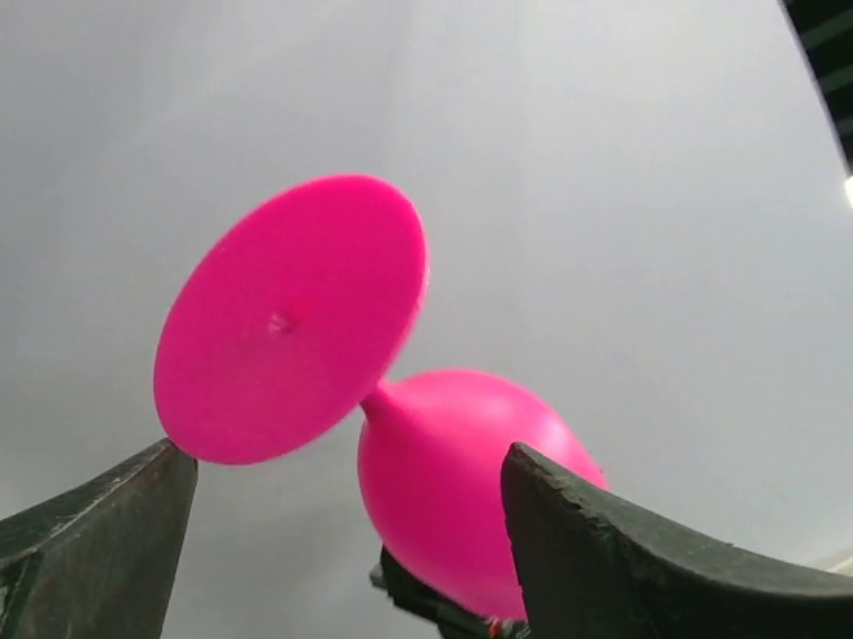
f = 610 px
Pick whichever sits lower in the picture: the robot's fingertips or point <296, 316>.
The robot's fingertips.
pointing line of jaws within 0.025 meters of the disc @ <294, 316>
No.
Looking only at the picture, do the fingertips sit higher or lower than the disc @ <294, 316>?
Lower.
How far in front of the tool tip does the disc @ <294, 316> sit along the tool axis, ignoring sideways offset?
0.010 meters.
